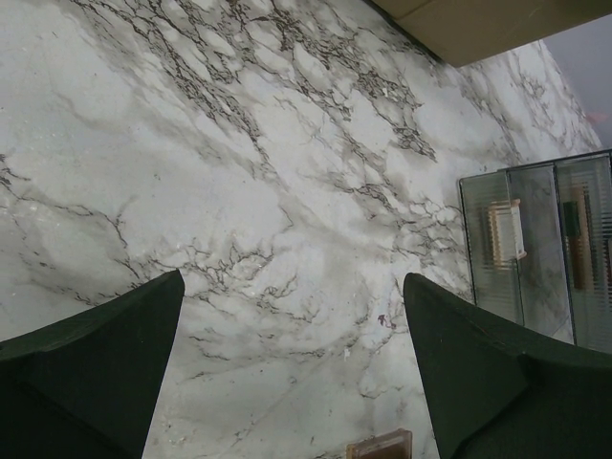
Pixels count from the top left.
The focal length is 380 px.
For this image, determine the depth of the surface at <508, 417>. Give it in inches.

I'd estimate 2.8 in.

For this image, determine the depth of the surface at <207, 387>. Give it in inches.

I'd estimate 8.4 in.

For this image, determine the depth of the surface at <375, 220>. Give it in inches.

I'd estimate 12.3 in.

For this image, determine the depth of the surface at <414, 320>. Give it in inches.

I'd estimate 5.3 in.

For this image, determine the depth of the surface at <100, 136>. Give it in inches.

I'd estimate 7.3 in.

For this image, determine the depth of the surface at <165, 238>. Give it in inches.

I'd estimate 8.0 in.

